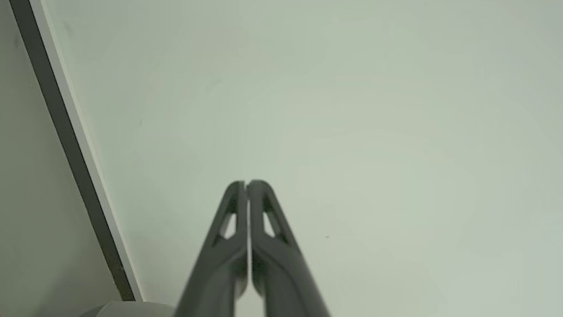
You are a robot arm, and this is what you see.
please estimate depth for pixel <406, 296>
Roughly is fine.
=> approx. 38 inches
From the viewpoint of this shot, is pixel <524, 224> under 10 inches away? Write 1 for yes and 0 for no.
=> 0
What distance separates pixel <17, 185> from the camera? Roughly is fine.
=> approx. 24 inches
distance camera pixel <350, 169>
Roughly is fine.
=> approx. 31 inches
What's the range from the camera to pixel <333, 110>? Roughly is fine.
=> approx. 29 inches
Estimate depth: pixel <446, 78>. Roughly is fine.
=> approx. 28 inches
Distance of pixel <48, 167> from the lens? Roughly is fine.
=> approx. 27 inches
